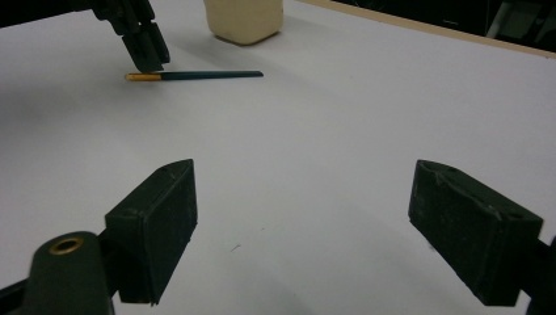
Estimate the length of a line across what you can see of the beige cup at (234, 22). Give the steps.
Actual span ≈ 9.7 cm
Edge pixels: (207, 22), (282, 22)
Span in pixels = 282 − 207 = 75 px
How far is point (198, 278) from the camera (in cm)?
15.0
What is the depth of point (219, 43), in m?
0.37
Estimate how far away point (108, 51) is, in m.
0.36
